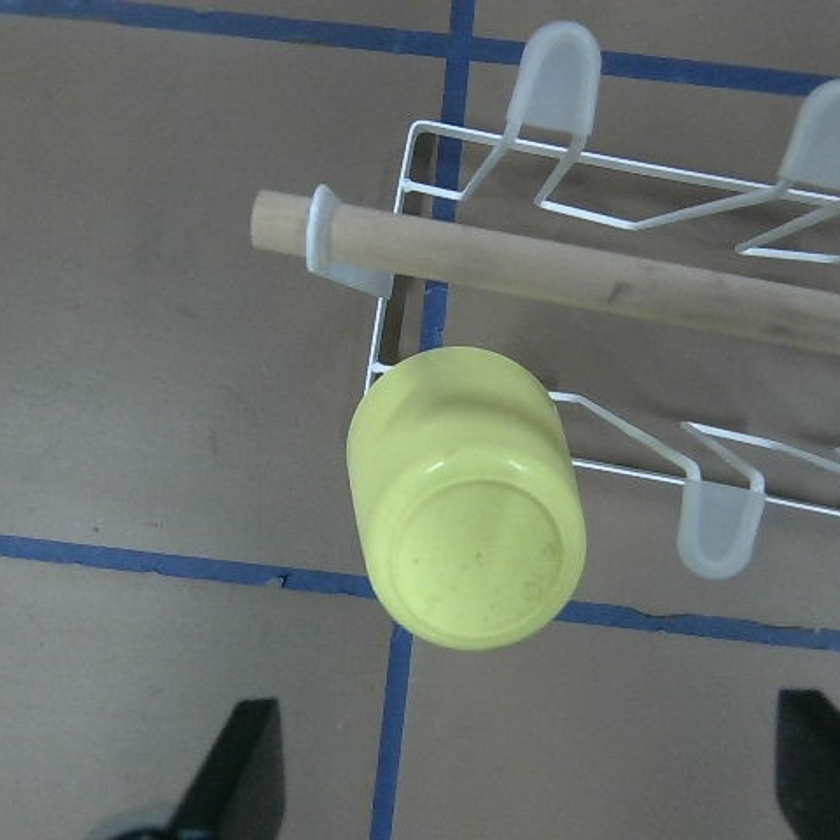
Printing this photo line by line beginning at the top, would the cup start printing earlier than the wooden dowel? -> No
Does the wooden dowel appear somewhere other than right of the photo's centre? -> No
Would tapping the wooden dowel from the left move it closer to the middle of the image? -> No
